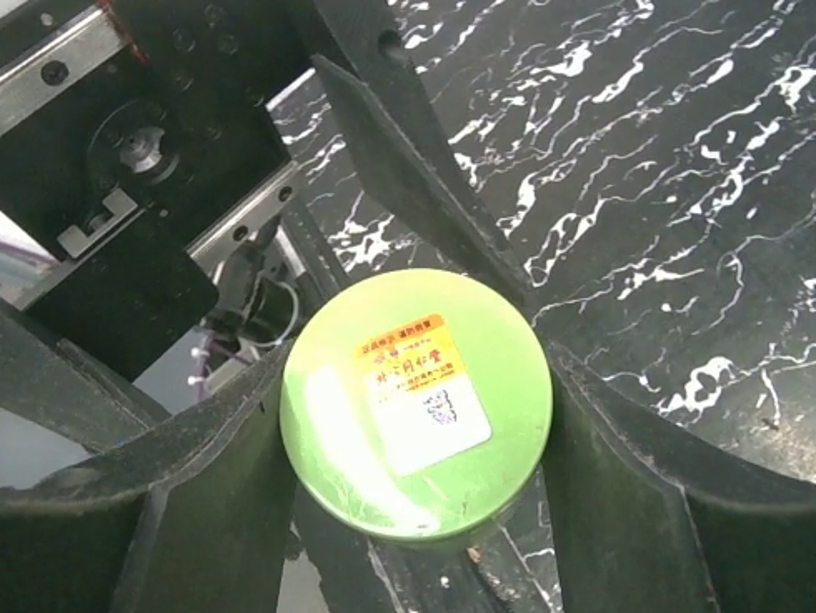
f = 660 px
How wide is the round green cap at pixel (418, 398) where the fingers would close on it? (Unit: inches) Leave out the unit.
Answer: 1.9
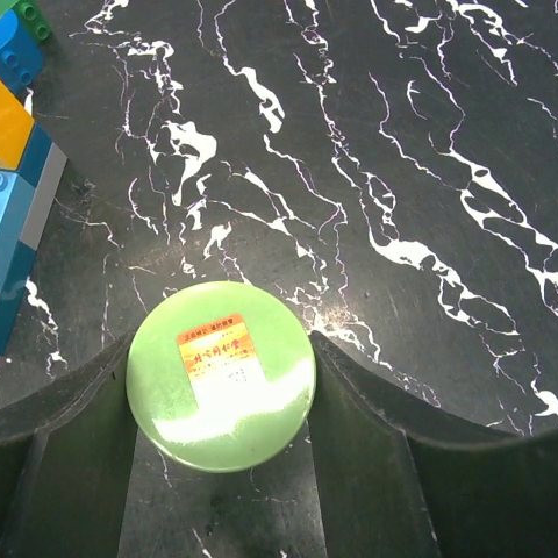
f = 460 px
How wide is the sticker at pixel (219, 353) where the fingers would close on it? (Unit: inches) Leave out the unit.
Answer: 0.7
